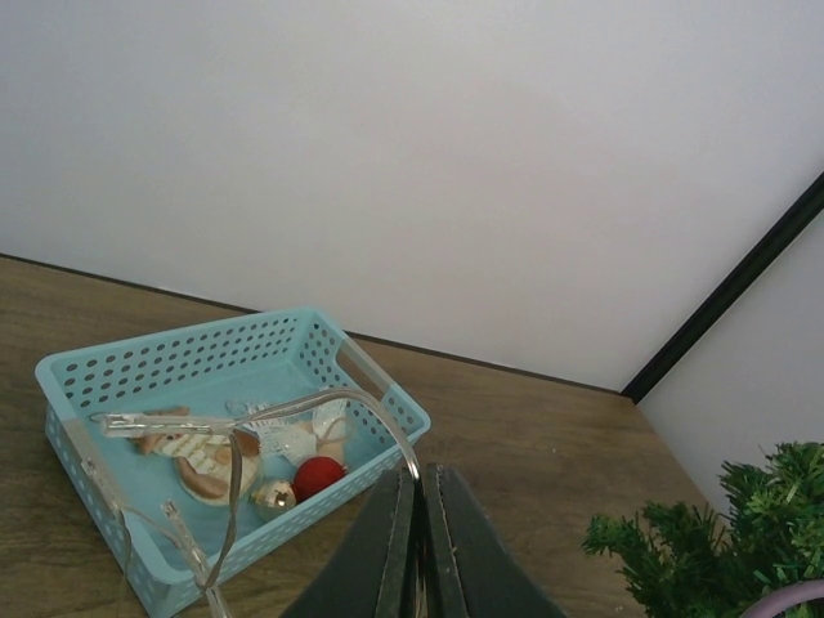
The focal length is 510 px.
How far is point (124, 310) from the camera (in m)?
0.58
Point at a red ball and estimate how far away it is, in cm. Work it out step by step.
Pixel: (318, 473)
Opposite edges: (293, 487), (336, 462)
Apparent size = sqrt((336 - 293)^2 + (487 - 462)^2) = 50 px
True size ≈ 4.4 cm
Distance from the camera = focal length * true size / apparent size = 510 * 4.4 / 50 = 44.9 cm
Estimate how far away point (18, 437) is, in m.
0.41
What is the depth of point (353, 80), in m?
0.56
